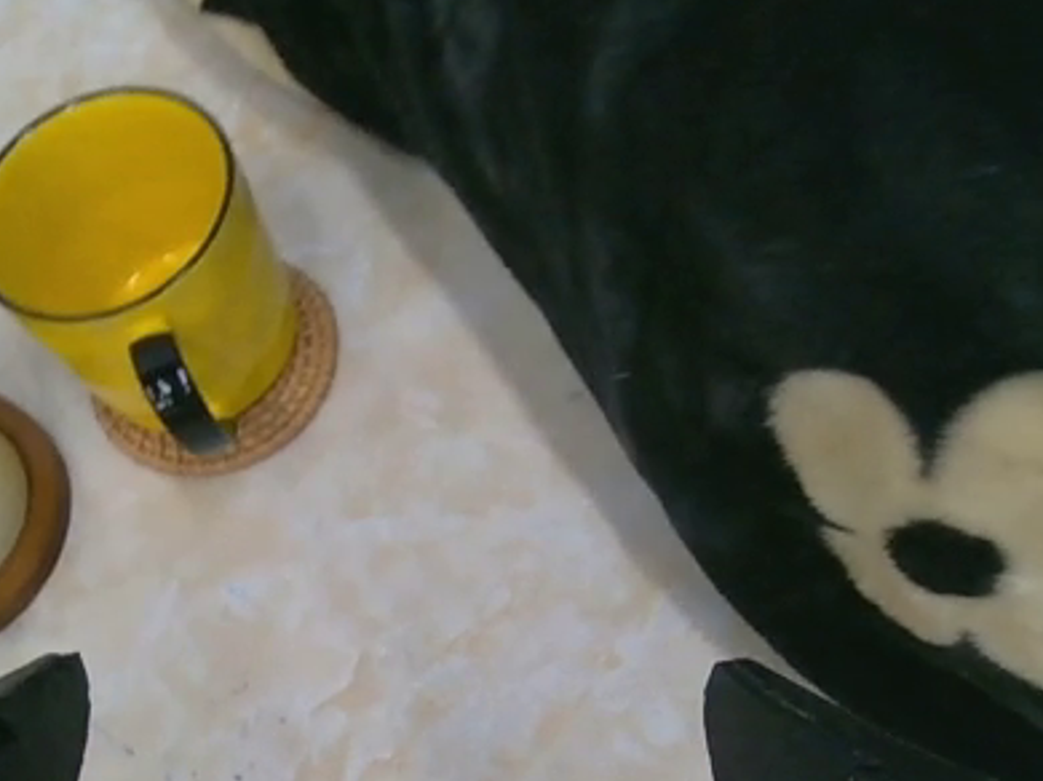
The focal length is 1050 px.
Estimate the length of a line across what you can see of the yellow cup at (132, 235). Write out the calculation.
True span ≈ 11.3 cm
Edges: (23, 132), (277, 373)
Apparent span = √((277 − 23)² + (373 − 132)²) = 350 px
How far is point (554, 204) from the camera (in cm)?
28.0
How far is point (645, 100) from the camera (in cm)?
22.5
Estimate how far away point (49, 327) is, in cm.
31.3
